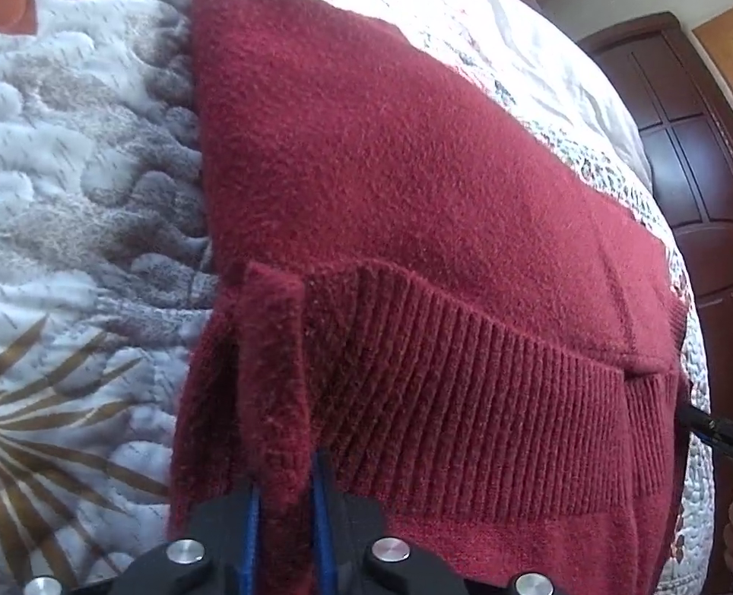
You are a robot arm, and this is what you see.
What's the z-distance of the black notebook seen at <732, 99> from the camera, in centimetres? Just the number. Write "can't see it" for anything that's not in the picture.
can't see it

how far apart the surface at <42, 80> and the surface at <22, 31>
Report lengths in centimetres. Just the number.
2.6

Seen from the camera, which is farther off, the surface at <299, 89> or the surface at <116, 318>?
surface at <299, 89>

